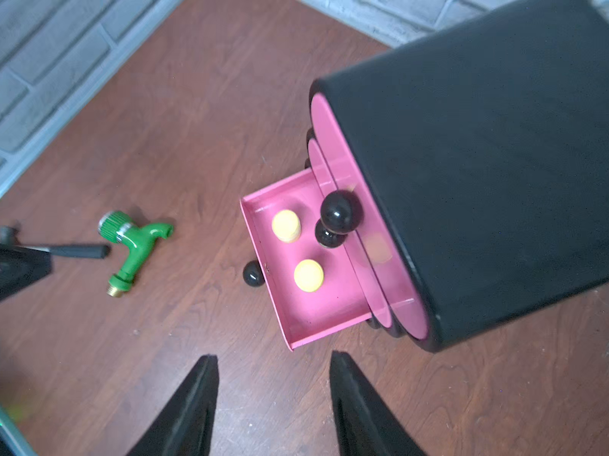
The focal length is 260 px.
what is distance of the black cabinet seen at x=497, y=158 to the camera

~17 cm

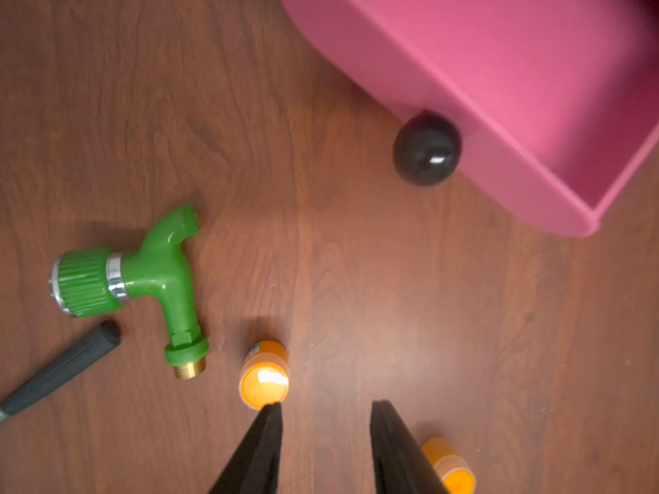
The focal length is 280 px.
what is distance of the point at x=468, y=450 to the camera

~26 cm

